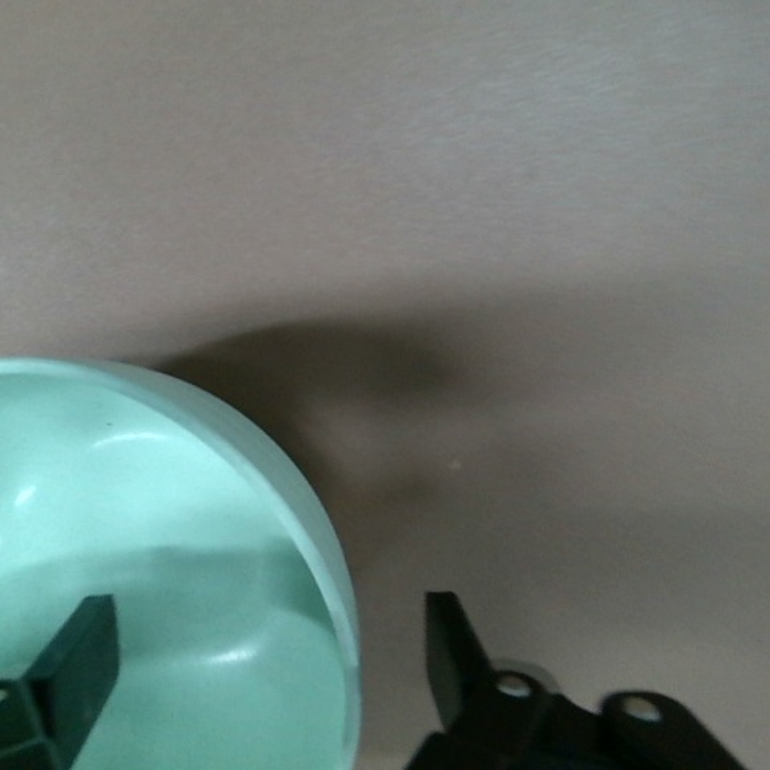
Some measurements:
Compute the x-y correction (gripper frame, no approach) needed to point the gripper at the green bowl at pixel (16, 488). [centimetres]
left: 7.6, up: 2.8
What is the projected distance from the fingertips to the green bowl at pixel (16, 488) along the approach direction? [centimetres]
2.2
